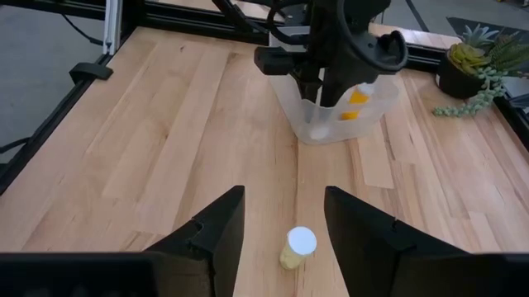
Only counting the approach direction, the white cap seen at <302, 238> is forward of the fingertip plane by 4.1 in.
To grasp the white cap seen at <302, 238>, the jaws have to slide right.
To be aimed dead at the white cap seen at <302, 238>, I should move in my camera view down.
